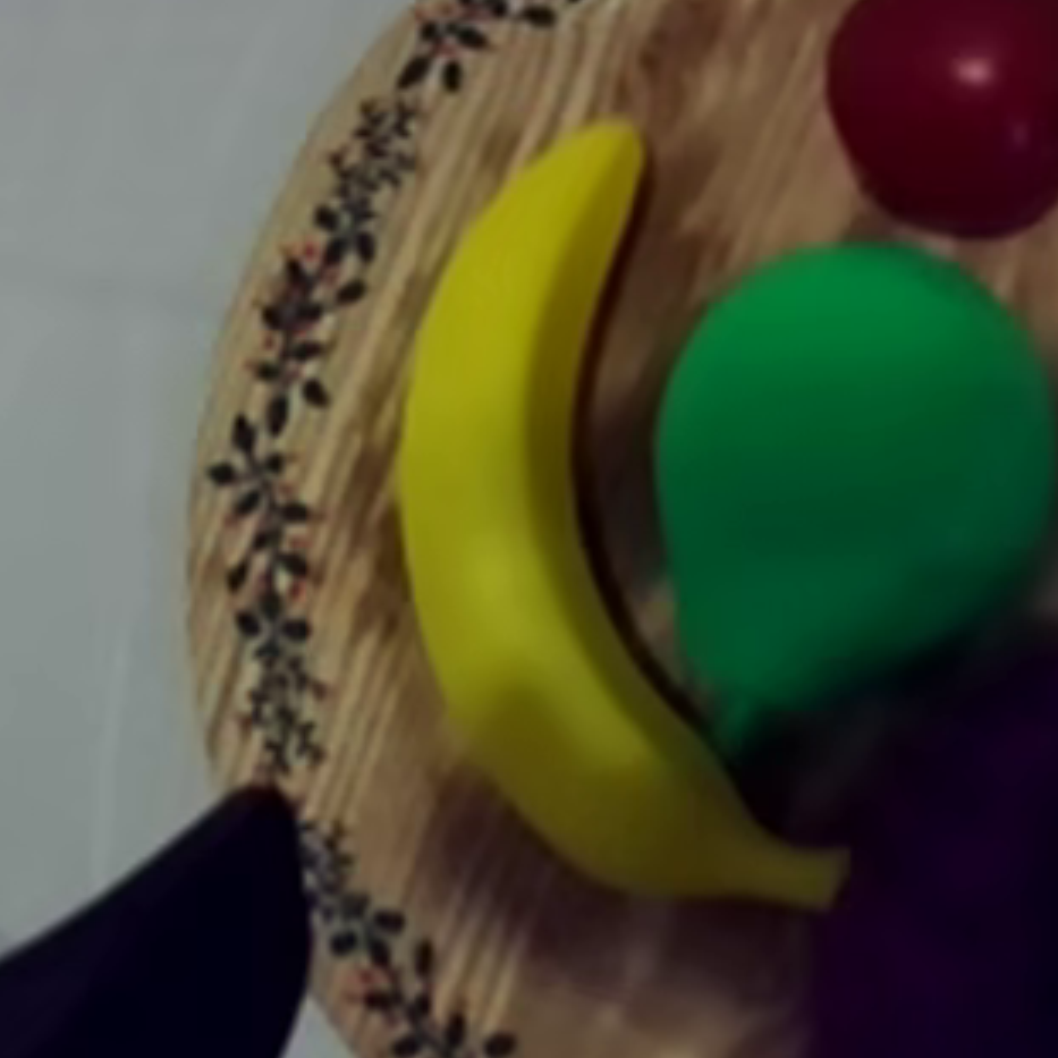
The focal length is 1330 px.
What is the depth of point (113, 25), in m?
0.33
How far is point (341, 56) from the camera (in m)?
0.30
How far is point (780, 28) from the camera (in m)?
0.26
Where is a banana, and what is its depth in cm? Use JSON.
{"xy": [580, 739], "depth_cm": 22.7}
